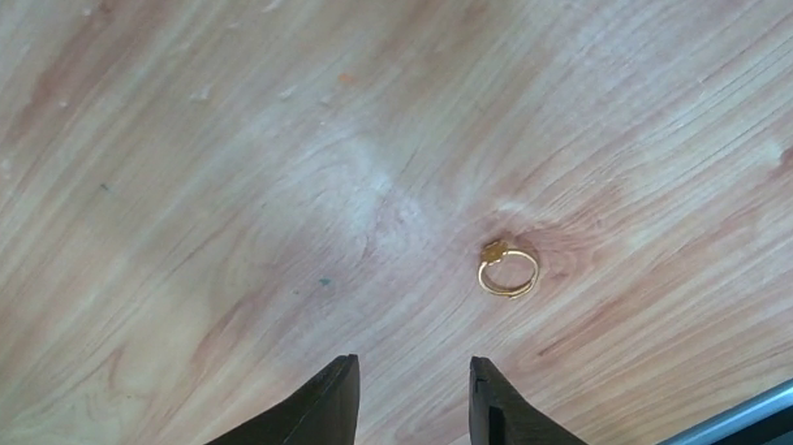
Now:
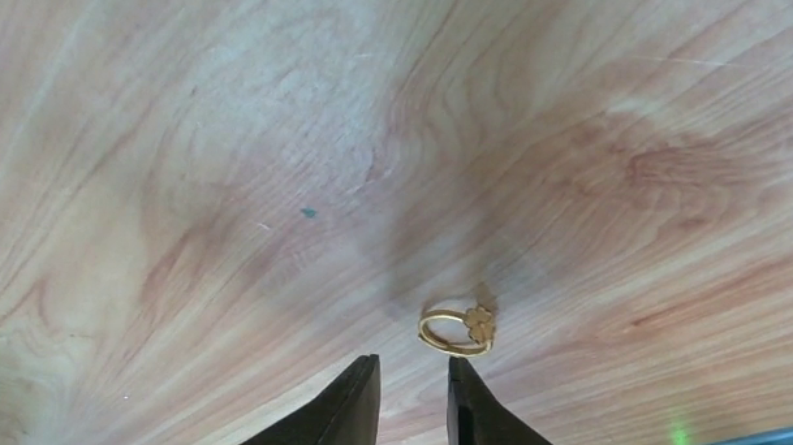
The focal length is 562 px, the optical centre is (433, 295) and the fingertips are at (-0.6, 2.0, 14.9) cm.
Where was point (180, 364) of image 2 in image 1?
[210, 419]
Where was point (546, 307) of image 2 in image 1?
[480, 345]
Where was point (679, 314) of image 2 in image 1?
[567, 344]
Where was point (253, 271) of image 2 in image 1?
[281, 328]
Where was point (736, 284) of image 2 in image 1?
[596, 318]
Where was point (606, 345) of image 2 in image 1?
[524, 374]
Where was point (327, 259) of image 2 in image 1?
[333, 316]
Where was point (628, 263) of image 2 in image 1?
[527, 307]
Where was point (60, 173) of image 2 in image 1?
[164, 260]
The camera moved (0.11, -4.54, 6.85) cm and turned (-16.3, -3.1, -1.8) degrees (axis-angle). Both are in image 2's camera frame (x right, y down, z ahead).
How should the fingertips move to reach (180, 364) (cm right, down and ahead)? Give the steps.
In image 1: (210, 419)
Lens distortion: small
Corrected for the turn = (210, 419) rotated by (16.3, 3.1, 1.8) degrees = (247, 250)
Shift in y = 250 - 364 = -114 px
Pixels from centre = 250 - 295 = -45 px
Depth = (focal length * move down - pixels from centre * move ahead) / shift = (562 * (-4.54) - (-45) * 6.85) / (-114) = (-2551.48 - (-308.25)) / (-114) = -2243.23 / (-114) = 19.7 cm
Right of the camera = (x - centre x) * depth / focal length = (180 - 433) * 19.7 / 562 = -8.9 cm
Down from the camera = (y - centre y) * depth / focal length = (364 - 295) * 19.7 / 562 = 2.4 cm
Offset = (right, down, depth) - fingertips = (-8.9, 2.4, 19.7) - (-0.6, 2.0, 14.9) = (-8.3, 0.4, 4.8) cm
Between the fingers? no
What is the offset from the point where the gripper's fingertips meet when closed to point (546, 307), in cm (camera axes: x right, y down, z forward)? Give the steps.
In image 1: (480, 345)
Lens distortion: small
Corrected for the turn = (480, 345) rotated by (16.3, 3.1, 1.8) degrees = (513, 185)
Shift in y = 185 - 307 = -122 px
Pixels from centre = 185 - 295 = -110 px
Depth = (focal length * move down - pixels from centre * move ahead) / shift = (562 * (-4.54) - (-110) * 6.85) / (-122) = (-2551.48 - (-753.5)) / (-122) = -1797.98 / (-122) = 14.7 cm
Right of the camera = (x - centre x) * depth / focal length = (546 - 433) * 14.7 / 562 = 3.0 cm
Down from the camera = (y - centre y) * depth / focal length = (307 - 295) * 14.7 / 562 = 0.3 cm
Offset = (right, down, depth) - fingertips = (3.0, 0.3, 14.7) - (-0.6, 2.0, 14.9) = (3.6, -1.7, -0.2) cm
Between the fingers? maybe
